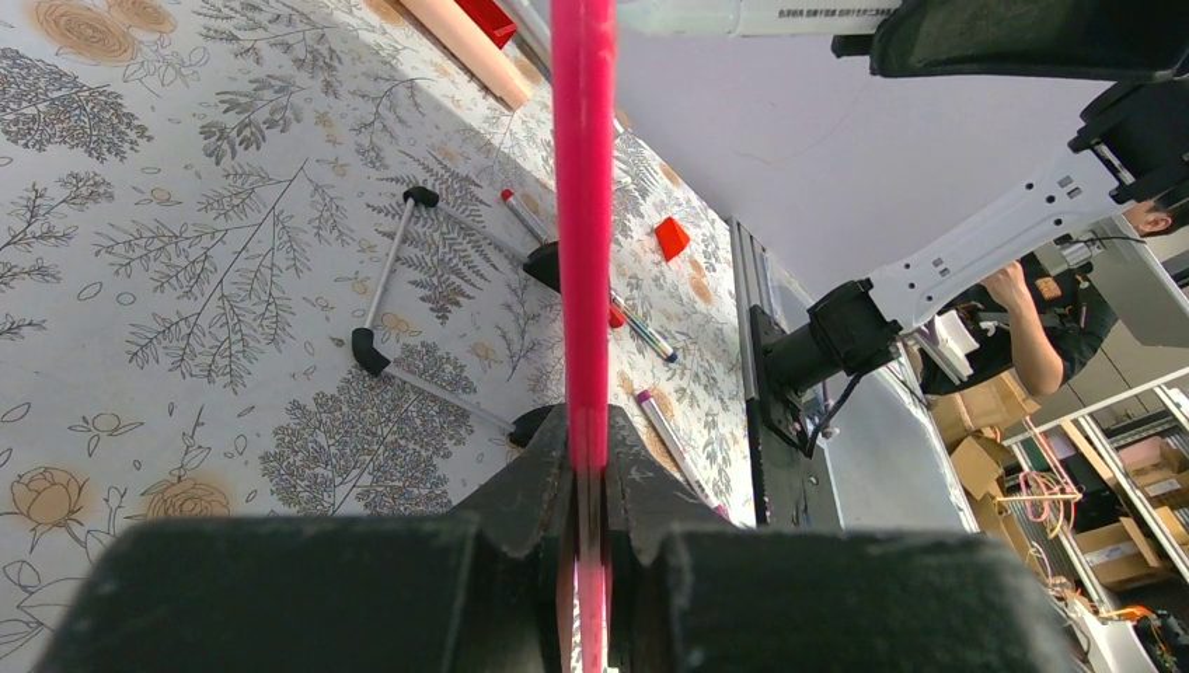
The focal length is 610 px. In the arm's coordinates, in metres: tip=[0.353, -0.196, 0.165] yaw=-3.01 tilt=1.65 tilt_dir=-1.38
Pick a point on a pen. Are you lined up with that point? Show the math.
Pen: pixel (645, 400)
Where the gripper would land, going straight down: (329, 608)
Gap right in the image ~ 0.183 m
Gap up in the image ~ 0.205 m
Image right, in the arm's axes = (cos(yaw), sin(yaw)) = (cos(-3.01), sin(-3.01)) = (-0.991, -0.131)
Image up, in the arm's axes = (-sin(yaw), cos(yaw)) = (0.131, -0.991)
Move = gap right * image right + gap up * image up = 0.183 * (-0.991, -0.131) + 0.205 * (0.131, -0.991) = (-0.154, -0.227) m
Target = tip + move = (0.353, -0.196) + (-0.154, -0.227) = (0.199, -0.423) m
Length of the move = sqrt((-0.154)**2 + (-0.227)**2) = 0.274 m
Lined up (within 0.02 m)? 0.274 >= 0.02, so no
